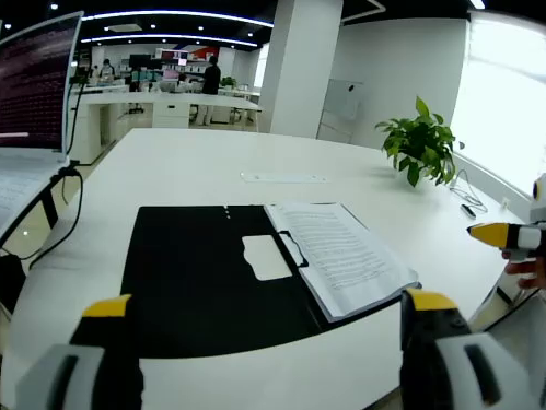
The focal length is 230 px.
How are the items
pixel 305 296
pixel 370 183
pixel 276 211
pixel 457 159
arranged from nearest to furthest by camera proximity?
1. pixel 305 296
2. pixel 276 211
3. pixel 370 183
4. pixel 457 159

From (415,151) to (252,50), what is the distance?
6.88m

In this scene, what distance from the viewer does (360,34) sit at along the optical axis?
8.994 feet

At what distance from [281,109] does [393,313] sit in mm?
2849

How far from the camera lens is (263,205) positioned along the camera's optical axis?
545 millimetres

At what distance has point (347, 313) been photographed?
29.2 centimetres

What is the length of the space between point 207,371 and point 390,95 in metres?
3.22

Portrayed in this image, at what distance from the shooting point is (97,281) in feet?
0.87

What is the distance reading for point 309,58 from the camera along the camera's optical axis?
2519mm

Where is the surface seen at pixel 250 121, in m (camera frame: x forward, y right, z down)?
(4.748, -0.495, -1.796)

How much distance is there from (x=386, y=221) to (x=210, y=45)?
7161mm

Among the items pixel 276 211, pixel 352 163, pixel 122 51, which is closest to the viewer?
pixel 276 211

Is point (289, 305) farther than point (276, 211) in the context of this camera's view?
No

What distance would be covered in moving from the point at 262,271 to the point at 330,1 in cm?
343.4

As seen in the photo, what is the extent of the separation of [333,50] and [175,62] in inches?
133.81

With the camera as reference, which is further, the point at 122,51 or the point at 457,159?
the point at 122,51

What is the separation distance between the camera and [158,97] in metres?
2.31

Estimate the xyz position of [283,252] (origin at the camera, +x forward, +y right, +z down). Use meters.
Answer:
(0.404, 0.019, 0.084)

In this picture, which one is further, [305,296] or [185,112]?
[185,112]

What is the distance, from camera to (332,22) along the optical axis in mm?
2303

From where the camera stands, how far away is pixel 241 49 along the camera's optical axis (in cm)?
577.3

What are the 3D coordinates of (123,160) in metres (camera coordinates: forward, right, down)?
(0.664, -0.517, -0.149)

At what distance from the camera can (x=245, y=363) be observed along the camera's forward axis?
222mm
